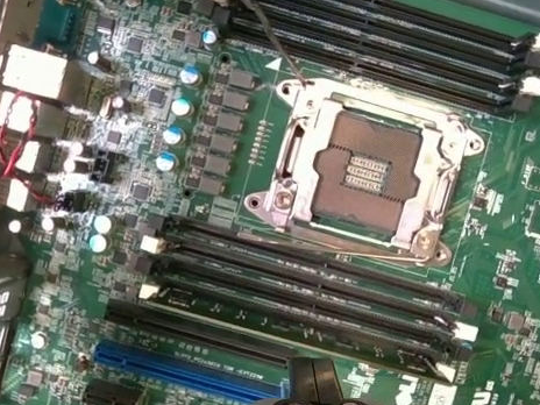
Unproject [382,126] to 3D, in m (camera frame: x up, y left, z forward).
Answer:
(0.036, -0.054, 0.218)

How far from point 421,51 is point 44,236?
0.204 m

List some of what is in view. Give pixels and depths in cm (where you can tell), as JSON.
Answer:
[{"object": "open CPU socket", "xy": [366, 171], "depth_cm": 22.2}, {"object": "slot bank", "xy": [300, 275], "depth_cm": 22.1}, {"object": "ram", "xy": [255, 321]}]

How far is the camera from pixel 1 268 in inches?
8.24

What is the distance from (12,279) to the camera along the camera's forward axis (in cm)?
21.2

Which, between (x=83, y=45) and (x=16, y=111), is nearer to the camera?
(x=16, y=111)

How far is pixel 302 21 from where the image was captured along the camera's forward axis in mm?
215

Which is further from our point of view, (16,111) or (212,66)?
(212,66)

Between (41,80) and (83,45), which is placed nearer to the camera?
(41,80)

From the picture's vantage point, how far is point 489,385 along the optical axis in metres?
0.225

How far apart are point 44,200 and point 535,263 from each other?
0.243 metres

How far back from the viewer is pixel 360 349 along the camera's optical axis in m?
0.206

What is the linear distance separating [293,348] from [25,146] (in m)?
0.155

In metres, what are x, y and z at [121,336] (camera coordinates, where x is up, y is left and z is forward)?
(-0.066, 0.073, 0.226)

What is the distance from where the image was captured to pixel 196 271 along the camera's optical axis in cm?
21.7

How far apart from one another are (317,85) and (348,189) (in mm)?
52

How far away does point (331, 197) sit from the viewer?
0.720 feet

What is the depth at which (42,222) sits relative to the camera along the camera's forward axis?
21.1 centimetres
